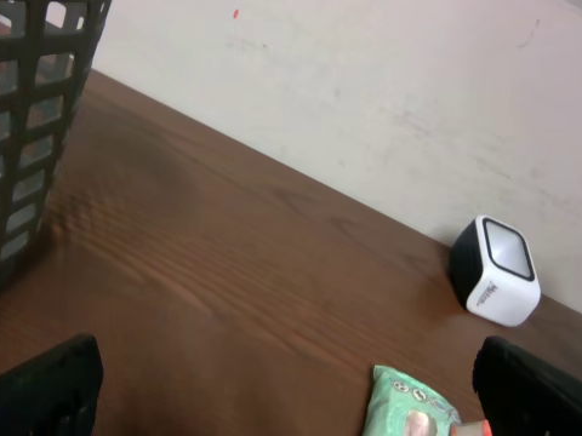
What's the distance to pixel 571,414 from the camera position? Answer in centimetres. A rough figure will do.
6 cm
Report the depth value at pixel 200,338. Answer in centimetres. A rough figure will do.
29 cm
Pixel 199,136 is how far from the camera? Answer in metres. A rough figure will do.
0.56 m
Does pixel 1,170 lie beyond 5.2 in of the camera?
Yes
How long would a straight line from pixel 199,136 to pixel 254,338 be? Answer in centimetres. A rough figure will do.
34 cm
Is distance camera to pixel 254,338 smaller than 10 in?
No
